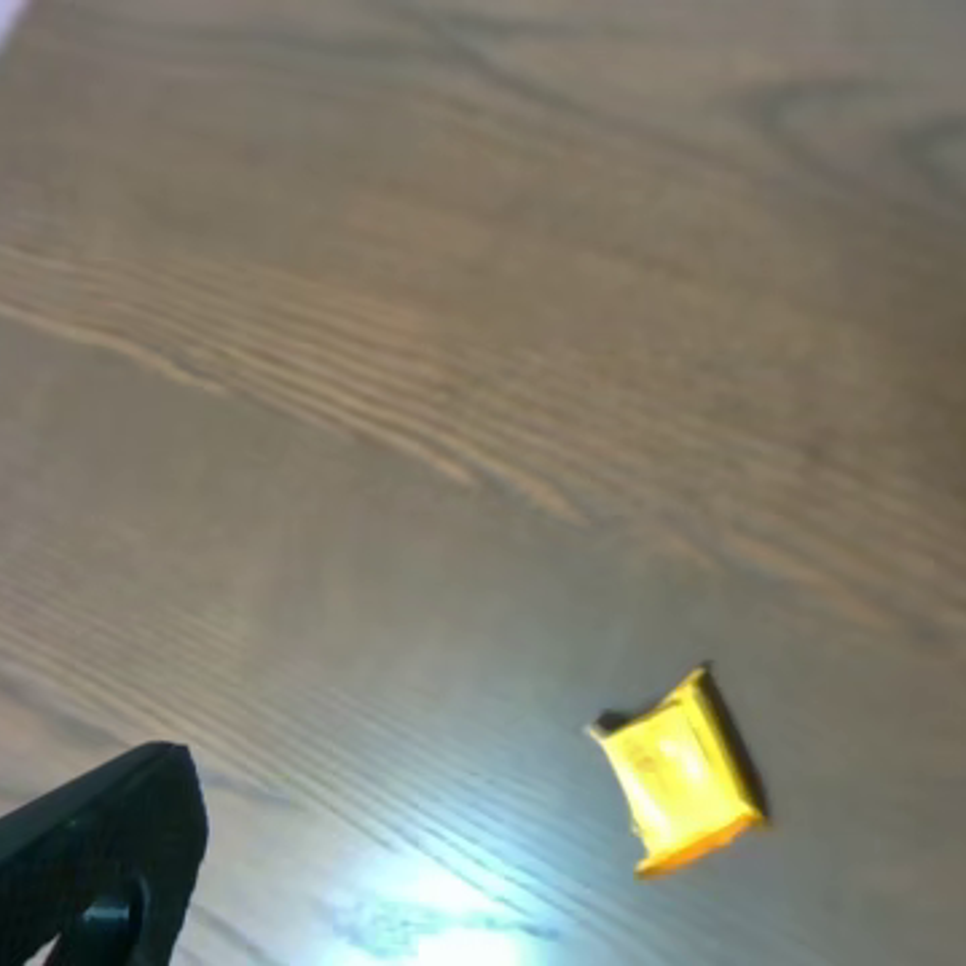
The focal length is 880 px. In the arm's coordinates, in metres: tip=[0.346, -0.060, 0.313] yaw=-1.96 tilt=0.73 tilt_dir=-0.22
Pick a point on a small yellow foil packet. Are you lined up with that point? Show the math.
Small yellow foil packet: at (672, 755)
Going straight down, the gripper lands at: (692, 735)
Error right in the picture: about -0.010 m
Error up in the picture: about -0.008 m
Picture right, in the arm's axes = (cos(yaw), sin(yaw)) = (cos(-1.96), sin(-1.96)) = (-0.379, -0.925)
Picture up, in the arm's axes = (-sin(yaw), cos(yaw)) = (0.925, -0.379)
Move = error right * picture right + error up * picture up = -0.010 * (-0.379, -0.925) + (-0.008) * (0.925, -0.379) = (-0.004, 0.012) m
Target = tip + move = (0.346, -0.060) + (-0.004, 0.012) = (0.342, -0.048) m
Length of the move = sqrt((-0.004)^2 + 0.012^2) = 0.013 m
Lined up (within 0.02 m)? 0.013 < 0.02, so yes
